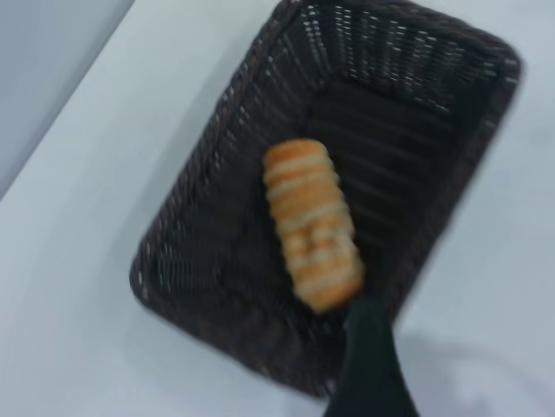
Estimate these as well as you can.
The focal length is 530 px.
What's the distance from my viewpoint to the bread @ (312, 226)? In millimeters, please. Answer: 451
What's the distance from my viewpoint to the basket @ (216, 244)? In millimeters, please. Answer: 490
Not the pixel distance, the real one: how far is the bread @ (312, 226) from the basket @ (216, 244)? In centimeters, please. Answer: 9.7
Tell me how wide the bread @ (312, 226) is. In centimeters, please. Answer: 6.8
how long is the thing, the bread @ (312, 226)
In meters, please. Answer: 0.152
